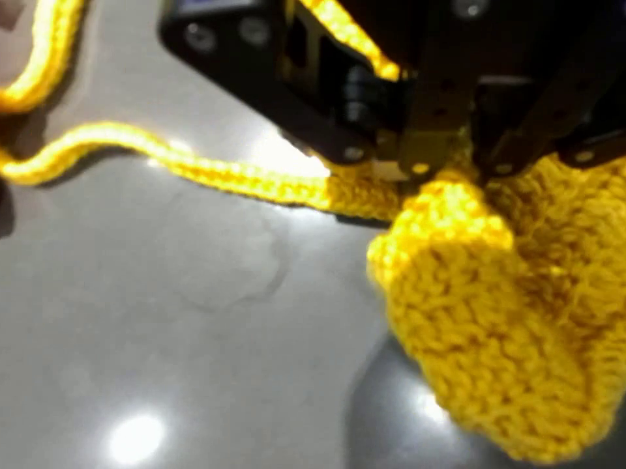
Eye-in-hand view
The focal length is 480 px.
[request] whether the yellow cloth near (491, 338) is farther from the viewer than point (357, 304)
(yes/no)
[reply] no
[request] Depth of point (5, 367) from the viewer in cm?
[reply] 18.6
[request] Find how much deeper point (102, 421) is than point (369, 109) in this image. (Unit: cm)
[reply] 7.6
[request] camera-to-point (143, 438) minus camera-to-point (619, 260) in cm?
[reply] 5.2
[request] How much distance separates the camera from point (554, 235) in cm?
[reply] 13.2
